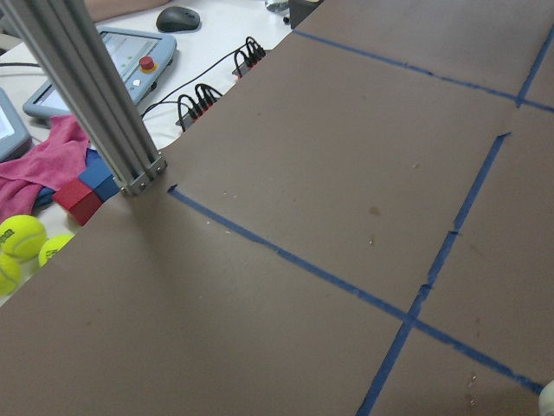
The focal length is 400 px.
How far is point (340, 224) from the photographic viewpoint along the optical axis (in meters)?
0.490

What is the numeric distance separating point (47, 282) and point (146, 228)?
0.130 metres

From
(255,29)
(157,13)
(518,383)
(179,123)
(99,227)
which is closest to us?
(518,383)

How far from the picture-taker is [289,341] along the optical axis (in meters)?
0.415

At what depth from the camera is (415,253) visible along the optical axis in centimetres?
45.8

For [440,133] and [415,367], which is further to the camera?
[440,133]

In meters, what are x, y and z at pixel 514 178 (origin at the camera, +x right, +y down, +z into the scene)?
(0.297, -0.040, 0.504)

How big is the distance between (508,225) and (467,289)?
0.335 feet

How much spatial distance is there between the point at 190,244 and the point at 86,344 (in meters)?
0.155

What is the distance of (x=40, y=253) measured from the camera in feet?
1.947

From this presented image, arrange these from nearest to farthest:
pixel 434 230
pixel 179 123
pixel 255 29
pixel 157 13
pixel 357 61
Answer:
pixel 434 230 → pixel 357 61 → pixel 179 123 → pixel 255 29 → pixel 157 13

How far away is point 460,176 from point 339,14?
421 millimetres

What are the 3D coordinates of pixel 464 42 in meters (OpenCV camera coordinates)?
(0.312, -0.281, 0.672)

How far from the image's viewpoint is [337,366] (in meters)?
0.397

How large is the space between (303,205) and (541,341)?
0.944ft

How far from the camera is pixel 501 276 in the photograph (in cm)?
43.3

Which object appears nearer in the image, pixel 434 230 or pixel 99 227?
pixel 434 230

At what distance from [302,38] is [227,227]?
16.07 inches

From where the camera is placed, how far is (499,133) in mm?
549

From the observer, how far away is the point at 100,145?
47.7cm

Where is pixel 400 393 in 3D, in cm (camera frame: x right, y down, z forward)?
(11.5, 17.1, 37.8)

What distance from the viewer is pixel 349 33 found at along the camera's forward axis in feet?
2.353

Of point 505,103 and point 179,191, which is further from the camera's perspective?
point 505,103
